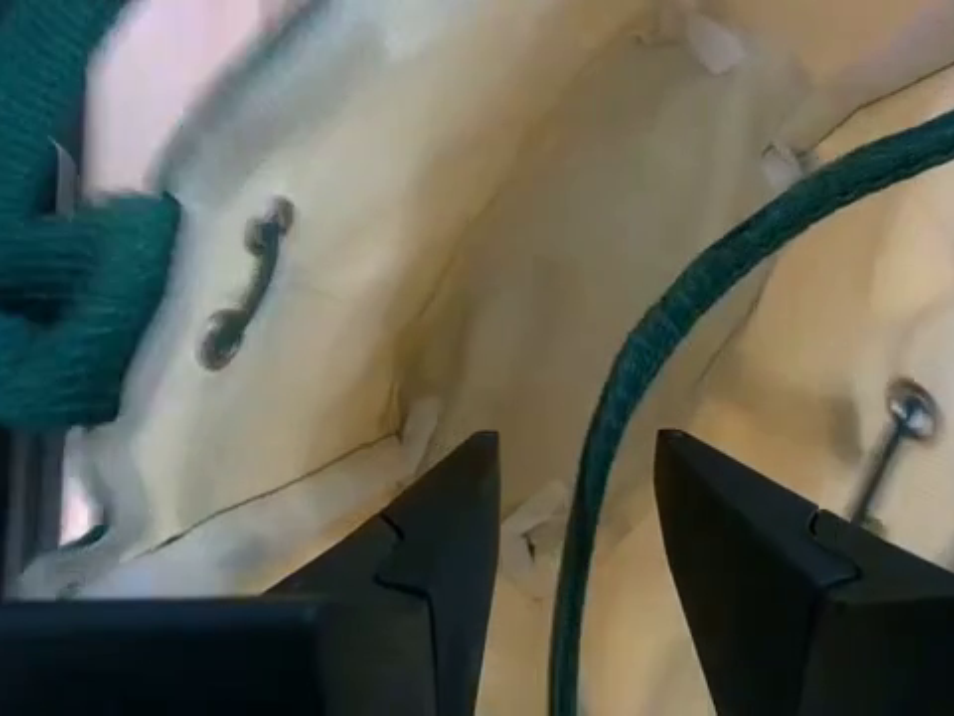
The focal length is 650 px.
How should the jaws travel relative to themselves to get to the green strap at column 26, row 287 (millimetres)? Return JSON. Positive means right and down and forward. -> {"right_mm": -165, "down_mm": -5, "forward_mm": 95}
